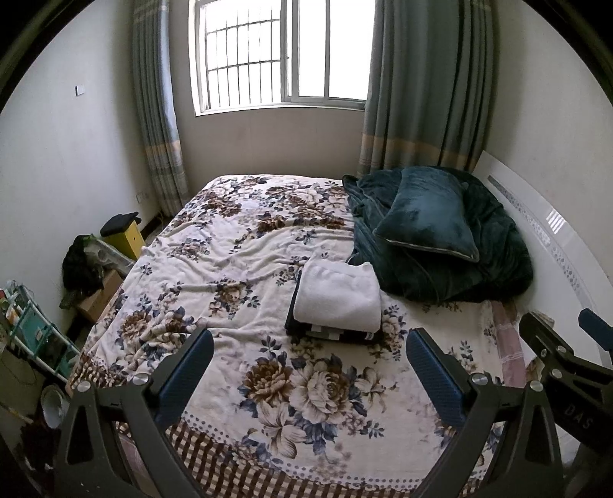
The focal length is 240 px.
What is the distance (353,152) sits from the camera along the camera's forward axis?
156.3 cm

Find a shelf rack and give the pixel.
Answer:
(35, 330)

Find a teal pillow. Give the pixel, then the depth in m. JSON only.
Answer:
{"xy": [429, 215], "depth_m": 0.777}

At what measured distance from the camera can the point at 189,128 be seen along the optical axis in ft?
5.242

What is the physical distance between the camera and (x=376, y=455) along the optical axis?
1.397ft

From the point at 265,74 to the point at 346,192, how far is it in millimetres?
1214

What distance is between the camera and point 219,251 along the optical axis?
0.971 m

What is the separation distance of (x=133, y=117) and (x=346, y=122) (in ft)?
6.038

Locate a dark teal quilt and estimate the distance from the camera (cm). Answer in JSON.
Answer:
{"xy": [460, 261], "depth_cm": 71.9}

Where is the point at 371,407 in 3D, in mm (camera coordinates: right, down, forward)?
(175, 401, 538)

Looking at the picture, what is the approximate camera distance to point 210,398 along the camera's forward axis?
0.524 meters

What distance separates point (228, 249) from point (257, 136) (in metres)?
1.109

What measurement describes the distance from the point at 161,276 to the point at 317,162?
1.344 m

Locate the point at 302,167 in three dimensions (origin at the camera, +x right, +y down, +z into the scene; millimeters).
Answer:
(-45, -726, 1730)

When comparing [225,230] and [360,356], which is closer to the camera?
[360,356]

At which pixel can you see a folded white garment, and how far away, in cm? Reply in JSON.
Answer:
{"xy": [339, 295], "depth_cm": 66.7}

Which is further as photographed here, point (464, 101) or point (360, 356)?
point (464, 101)

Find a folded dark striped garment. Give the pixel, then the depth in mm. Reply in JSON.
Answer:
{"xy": [333, 333], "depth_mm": 659}

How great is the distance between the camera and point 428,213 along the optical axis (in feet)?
2.578

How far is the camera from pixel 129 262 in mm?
1364

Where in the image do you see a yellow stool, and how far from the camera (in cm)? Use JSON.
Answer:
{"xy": [125, 236], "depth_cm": 132.8}

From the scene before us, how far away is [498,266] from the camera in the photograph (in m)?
0.694

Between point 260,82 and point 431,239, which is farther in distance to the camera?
point 260,82
